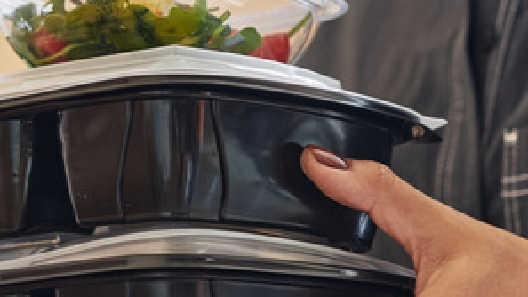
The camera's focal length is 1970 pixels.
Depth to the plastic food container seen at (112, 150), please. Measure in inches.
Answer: 31 inches
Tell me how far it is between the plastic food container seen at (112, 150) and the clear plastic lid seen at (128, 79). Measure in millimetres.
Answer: 31 millimetres
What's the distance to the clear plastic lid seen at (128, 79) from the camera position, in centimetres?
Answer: 78 centimetres
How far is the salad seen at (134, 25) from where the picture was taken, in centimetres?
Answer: 81 centimetres
